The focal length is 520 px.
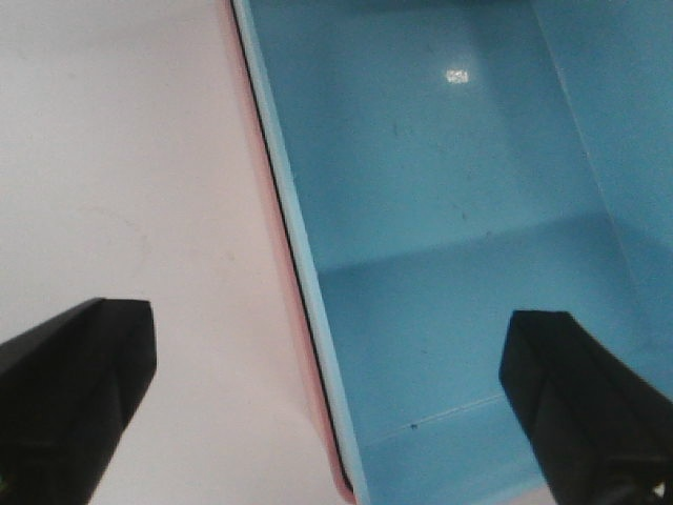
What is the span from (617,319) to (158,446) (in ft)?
0.97

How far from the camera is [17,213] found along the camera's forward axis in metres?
0.29

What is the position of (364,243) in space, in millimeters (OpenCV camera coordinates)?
(24, 8, 313)

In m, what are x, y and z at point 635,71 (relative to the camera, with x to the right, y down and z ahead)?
(0.203, -0.103, 0.341)

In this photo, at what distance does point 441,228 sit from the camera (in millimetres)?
327

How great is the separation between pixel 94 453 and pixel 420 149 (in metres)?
0.28

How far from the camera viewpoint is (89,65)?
1.050 ft

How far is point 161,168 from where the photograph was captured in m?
0.32

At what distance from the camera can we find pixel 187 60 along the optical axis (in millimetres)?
334

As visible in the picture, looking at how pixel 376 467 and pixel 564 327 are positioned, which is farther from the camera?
pixel 376 467

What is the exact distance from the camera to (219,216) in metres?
0.32

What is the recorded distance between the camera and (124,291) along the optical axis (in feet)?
0.93

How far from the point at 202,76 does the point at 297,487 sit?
9.91 inches

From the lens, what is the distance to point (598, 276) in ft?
1.14

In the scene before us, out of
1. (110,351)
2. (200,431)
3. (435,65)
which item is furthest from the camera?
(435,65)

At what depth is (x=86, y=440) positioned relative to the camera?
0.08 m

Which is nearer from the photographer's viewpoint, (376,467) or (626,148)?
(376,467)

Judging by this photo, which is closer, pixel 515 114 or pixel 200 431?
pixel 200 431

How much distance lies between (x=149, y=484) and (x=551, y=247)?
0.28 metres

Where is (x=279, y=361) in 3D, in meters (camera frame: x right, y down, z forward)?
(-0.026, 0.077, 0.304)

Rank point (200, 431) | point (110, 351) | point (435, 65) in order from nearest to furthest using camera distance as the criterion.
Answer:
1. point (110, 351)
2. point (200, 431)
3. point (435, 65)

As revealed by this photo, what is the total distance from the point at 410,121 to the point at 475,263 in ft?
0.33

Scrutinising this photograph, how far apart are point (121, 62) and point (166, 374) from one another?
191 millimetres
